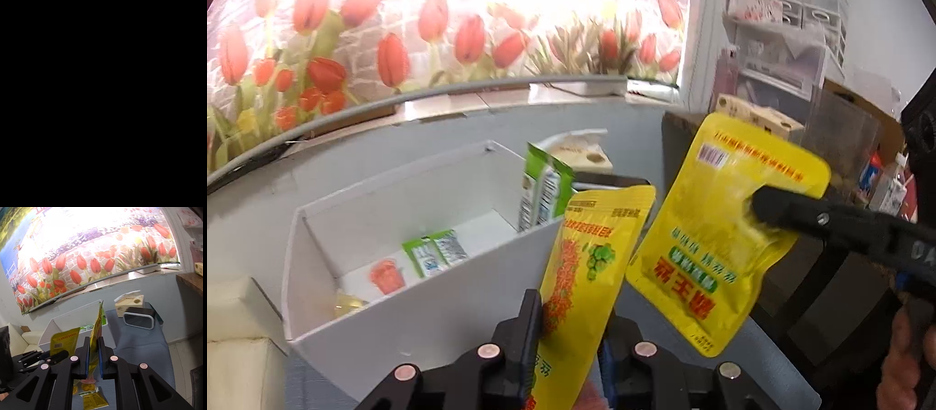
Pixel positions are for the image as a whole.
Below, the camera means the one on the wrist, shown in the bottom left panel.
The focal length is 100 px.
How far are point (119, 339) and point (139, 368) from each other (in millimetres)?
311

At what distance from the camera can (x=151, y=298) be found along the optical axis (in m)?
0.576

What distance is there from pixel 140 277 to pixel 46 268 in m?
0.615

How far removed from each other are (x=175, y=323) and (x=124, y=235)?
2.437ft

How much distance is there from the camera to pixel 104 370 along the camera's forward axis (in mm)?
62

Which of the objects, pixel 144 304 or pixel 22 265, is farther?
pixel 22 265

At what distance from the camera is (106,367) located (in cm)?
6.5

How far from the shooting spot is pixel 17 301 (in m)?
0.682

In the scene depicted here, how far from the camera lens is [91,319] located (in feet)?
1.614

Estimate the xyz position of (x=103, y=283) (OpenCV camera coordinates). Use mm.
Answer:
(18, -169, 645)

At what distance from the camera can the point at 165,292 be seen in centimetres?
53.4

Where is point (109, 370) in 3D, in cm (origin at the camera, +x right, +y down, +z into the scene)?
(0.8, 4.8, 6.3)

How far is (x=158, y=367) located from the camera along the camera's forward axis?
0.666ft

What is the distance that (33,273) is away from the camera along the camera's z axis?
1.810 ft

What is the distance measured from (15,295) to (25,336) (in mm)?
627

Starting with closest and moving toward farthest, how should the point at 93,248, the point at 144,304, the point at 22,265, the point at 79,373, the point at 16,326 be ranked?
the point at 79,373 < the point at 144,304 < the point at 93,248 < the point at 22,265 < the point at 16,326

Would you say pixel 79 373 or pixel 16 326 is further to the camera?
pixel 16 326
